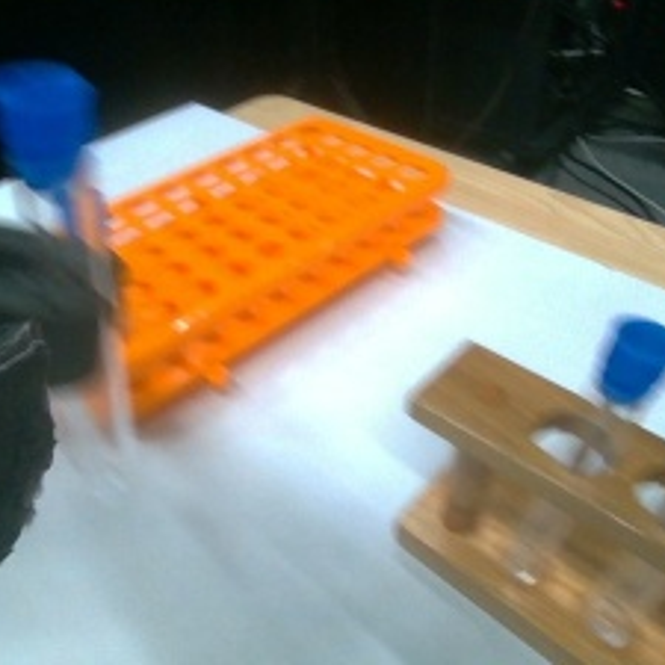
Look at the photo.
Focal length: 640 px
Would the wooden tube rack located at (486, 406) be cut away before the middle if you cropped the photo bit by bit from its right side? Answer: Yes
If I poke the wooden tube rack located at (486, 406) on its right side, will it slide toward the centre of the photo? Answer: Yes
